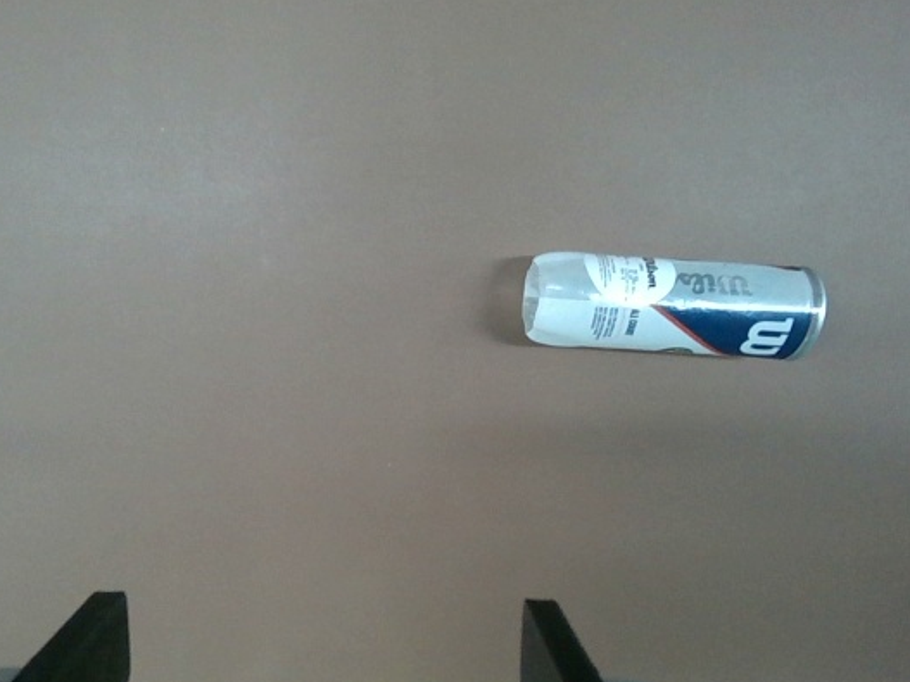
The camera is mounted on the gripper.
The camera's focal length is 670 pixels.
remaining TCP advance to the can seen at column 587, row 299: 35.2 cm
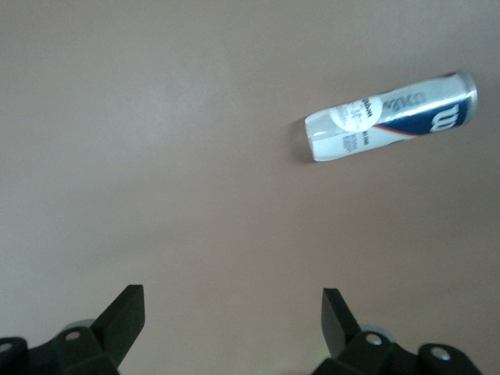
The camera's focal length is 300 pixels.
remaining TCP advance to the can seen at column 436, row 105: 24.5 cm
